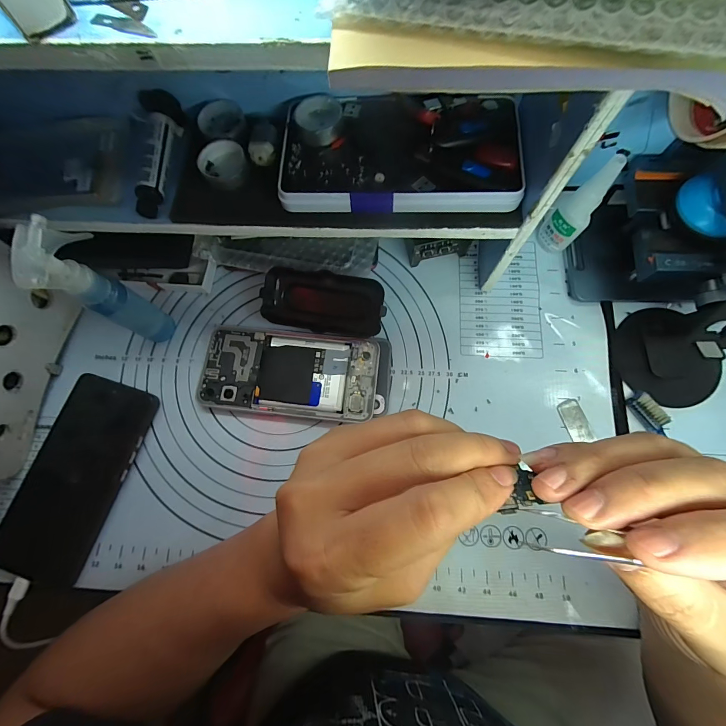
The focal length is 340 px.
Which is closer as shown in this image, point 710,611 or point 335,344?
point 710,611

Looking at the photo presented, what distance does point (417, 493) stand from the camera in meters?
0.116

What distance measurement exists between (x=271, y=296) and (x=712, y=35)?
0.941 ft

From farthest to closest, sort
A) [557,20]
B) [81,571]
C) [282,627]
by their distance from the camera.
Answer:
[282,627] > [81,571] > [557,20]

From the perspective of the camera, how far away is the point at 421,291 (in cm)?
32.9

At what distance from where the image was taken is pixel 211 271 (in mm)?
332

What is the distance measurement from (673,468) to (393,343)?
0.729 ft

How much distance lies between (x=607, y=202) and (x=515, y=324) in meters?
0.152

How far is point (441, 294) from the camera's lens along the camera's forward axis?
32.7 centimetres

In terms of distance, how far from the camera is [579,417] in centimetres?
29.4

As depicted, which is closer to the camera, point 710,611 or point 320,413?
point 710,611

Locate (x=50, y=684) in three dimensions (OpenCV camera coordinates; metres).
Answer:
(-0.191, 0.196, 0.205)

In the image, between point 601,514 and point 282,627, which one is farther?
point 282,627

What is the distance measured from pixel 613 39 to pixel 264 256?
278 millimetres

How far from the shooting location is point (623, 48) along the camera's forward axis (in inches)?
4.27

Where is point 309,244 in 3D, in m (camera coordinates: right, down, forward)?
(-0.051, -0.114, 0.323)

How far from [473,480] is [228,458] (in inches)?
9.23

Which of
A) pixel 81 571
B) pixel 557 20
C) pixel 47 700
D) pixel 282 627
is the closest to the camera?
pixel 557 20

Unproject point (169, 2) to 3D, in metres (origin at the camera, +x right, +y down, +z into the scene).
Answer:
(-0.082, -0.153, 0.143)

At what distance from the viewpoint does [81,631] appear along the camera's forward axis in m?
0.222

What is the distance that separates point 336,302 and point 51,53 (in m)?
0.213

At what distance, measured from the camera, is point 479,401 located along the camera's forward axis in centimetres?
30.1

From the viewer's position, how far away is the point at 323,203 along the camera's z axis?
0.236 m
